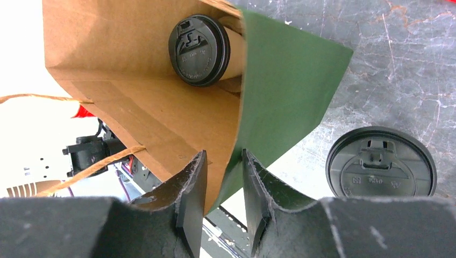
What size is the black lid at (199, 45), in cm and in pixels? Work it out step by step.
True size ≈ 8.4 cm
Opposite edges: (199, 14), (199, 86)
Apparent size = 86 - 14 = 72 px
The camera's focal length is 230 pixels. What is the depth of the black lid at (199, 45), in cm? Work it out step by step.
Distance = focal length * true size / apparent size = 230 * 8.4 / 72 = 26.8 cm
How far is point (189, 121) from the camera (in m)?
0.239
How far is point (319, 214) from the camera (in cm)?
3.4
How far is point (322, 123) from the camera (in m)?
0.344
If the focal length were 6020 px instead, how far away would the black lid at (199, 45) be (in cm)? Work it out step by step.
Distance = focal length * true size / apparent size = 6020 * 8.4 / 72 = 702.3 cm
